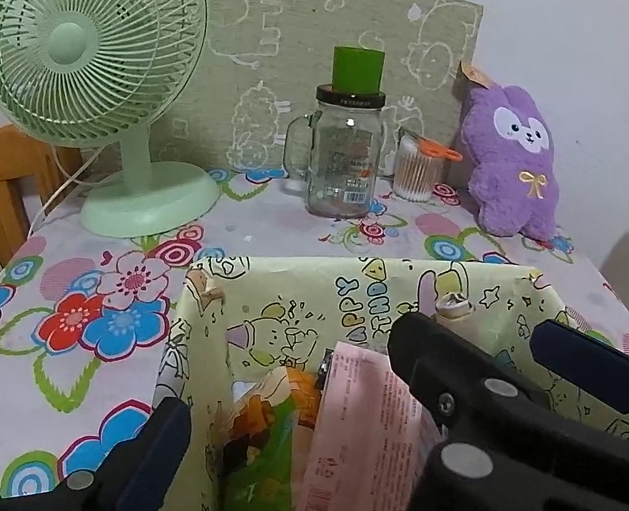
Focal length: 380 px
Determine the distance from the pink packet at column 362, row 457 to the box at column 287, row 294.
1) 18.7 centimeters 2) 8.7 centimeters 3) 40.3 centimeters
2)
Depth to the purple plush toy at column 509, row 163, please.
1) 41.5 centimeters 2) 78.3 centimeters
1)
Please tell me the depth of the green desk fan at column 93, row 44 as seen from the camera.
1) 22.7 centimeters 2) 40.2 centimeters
1)
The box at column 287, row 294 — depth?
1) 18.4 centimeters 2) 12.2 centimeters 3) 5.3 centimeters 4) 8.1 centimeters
1)
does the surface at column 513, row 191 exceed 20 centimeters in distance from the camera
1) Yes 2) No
1)
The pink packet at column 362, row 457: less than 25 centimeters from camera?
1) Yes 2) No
1)
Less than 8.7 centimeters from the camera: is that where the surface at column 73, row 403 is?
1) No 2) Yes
1)
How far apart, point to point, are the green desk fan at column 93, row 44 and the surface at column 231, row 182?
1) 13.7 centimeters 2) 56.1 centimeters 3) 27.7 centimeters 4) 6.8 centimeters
3)
